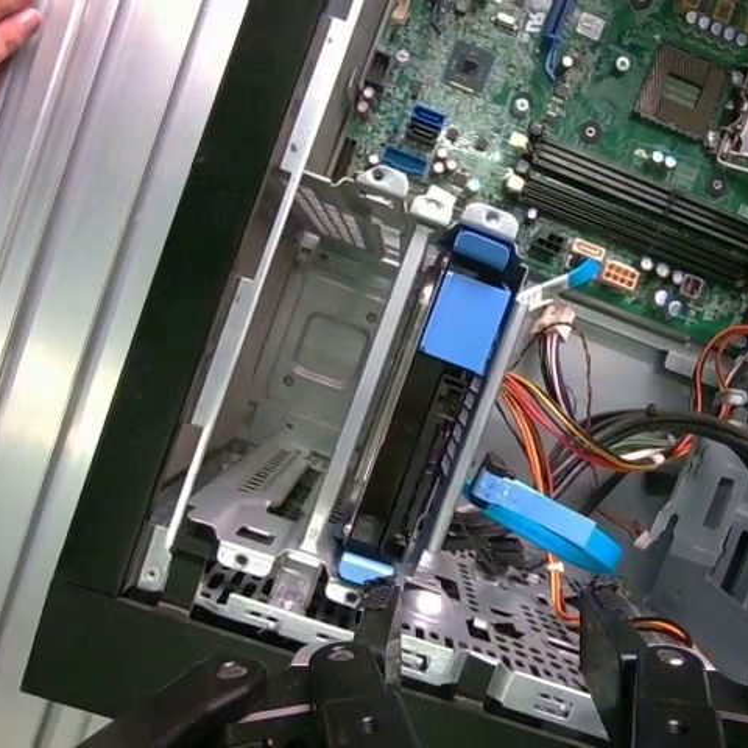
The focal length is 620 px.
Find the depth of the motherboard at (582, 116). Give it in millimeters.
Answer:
around 330 mm
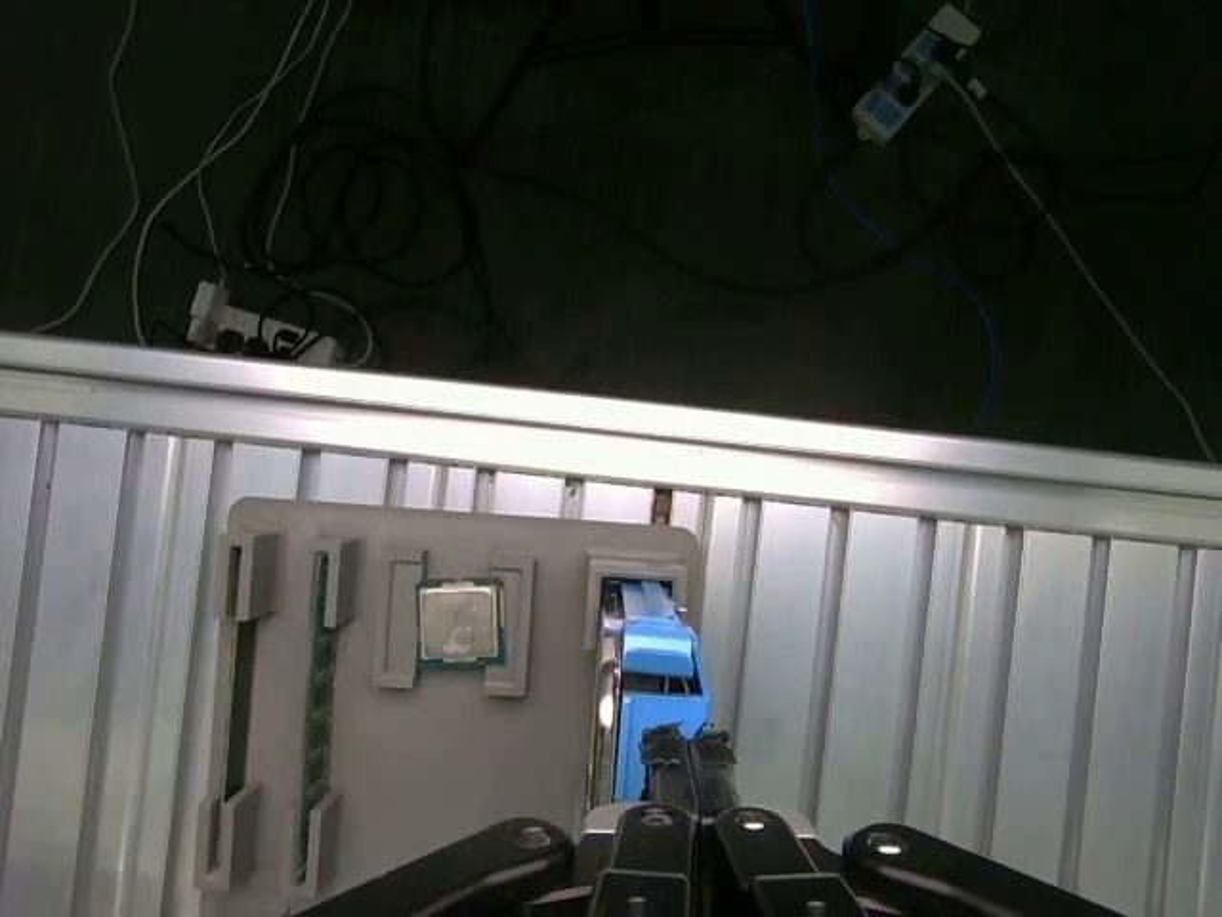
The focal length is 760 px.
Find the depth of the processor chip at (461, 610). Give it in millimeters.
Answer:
around 316 mm
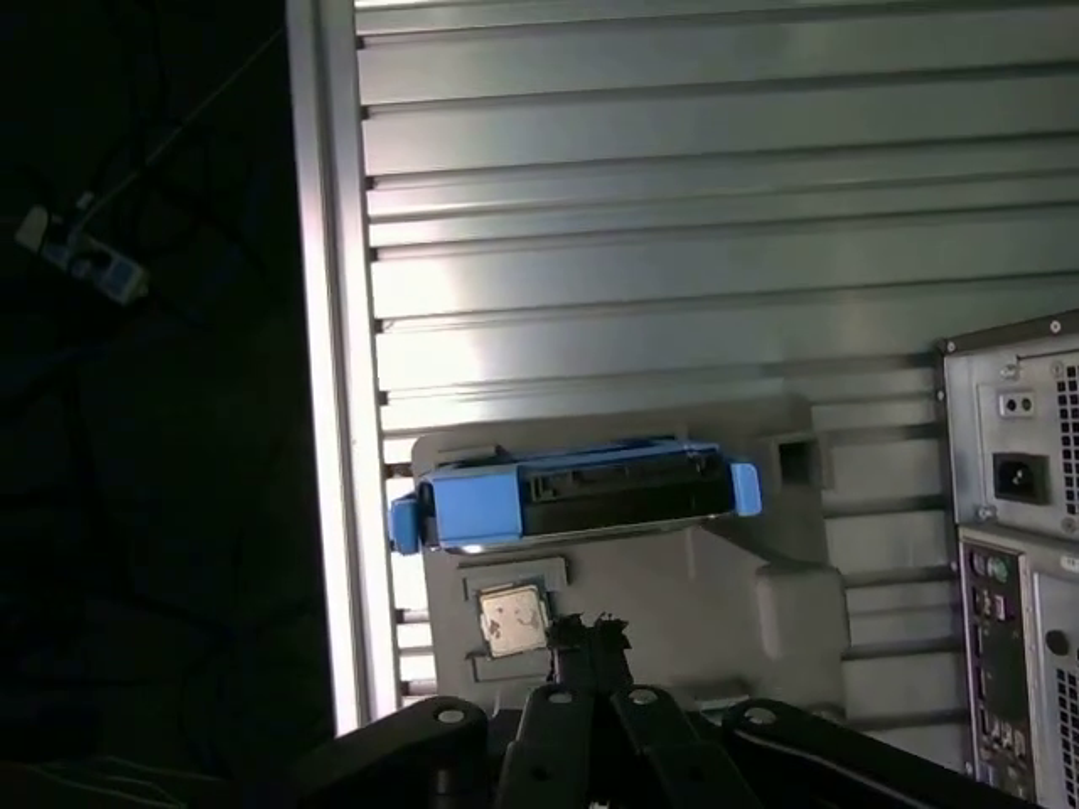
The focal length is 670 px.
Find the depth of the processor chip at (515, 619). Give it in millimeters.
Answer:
around 343 mm
